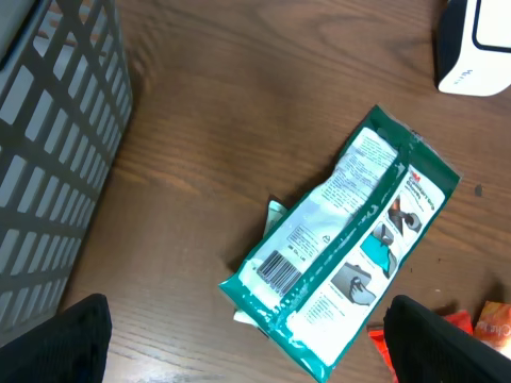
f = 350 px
gripper aim correction toward the orange packet at column 509, row 325 = right: 27.1 cm, down: 20.4 cm
the barcode at column 277, row 270 side relative to gripper (left/right) = right
